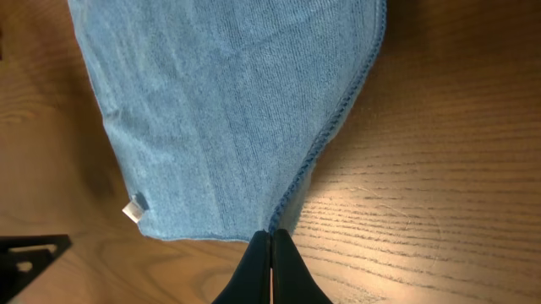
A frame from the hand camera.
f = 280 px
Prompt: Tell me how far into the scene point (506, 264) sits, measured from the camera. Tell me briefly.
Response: Measured from the camera, point (506, 264) is 14.2 centimeters away.

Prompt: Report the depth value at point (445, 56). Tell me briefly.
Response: Point (445, 56) has a depth from the camera of 13.5 centimeters.

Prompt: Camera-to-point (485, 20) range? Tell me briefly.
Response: The picture puts point (485, 20) at a depth of 12.5 centimeters.

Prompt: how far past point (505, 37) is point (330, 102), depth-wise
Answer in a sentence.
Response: The depth gap between point (505, 37) and the farther point (330, 102) is 4.5 centimeters.

